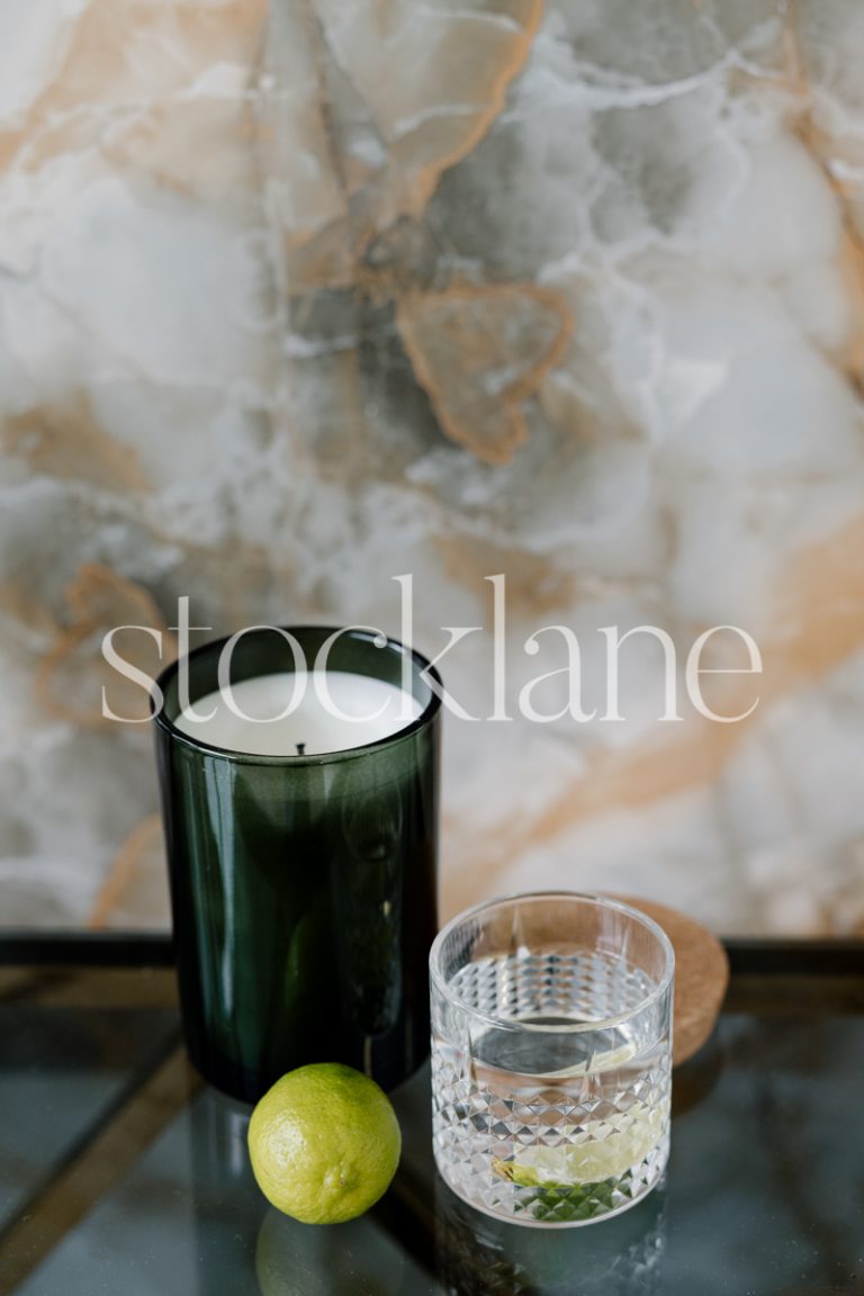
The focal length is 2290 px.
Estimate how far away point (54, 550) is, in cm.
83.7
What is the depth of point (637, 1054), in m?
0.738
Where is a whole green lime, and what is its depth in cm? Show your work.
Pixel: (324, 1143)
Endpoints: (316, 1222), (332, 1063)
Size in pixels = sqrt((332 - 316)^2 + (1222 - 1063)^2) = 160 px
Physical size ≈ 5.1 cm
Distance = focal length * physical size / size in pixels = 2290 * 5.1 / 160 = 73.0 cm
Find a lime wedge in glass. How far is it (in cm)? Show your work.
Pixel: (587, 1152)
Endpoints: (504, 1178), (662, 1126)
Size in pixels = sqrt((662 - 504)^2 + (1178 - 1126)^2) = 166 px
Physical size ≈ 5.4 cm
Distance = focal length * physical size / size in pixels = 2290 * 5.4 / 166 = 74.5 cm
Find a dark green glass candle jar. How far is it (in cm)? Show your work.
Pixel: (302, 872)
Endpoints: (298, 631), (302, 1063)
Size in pixels = sqrt((302 - 298)^2 + (1063 - 631)^2) = 432 px
Physical size ≈ 14.4 cm
Distance = focal length * physical size / size in pixels = 2290 * 14.4 / 432 = 76.3 cm
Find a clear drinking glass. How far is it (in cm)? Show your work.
Pixel: (550, 1058)
Endpoints: (550, 1224), (554, 894)
Size in pixels = sqrt((554 - 550)^2 + (1224 - 894)^2) = 330 px
Physical size ≈ 10.8 cm
Distance = focal length * physical size / size in pixels = 2290 * 10.8 / 330 = 74.9 cm
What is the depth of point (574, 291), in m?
0.796
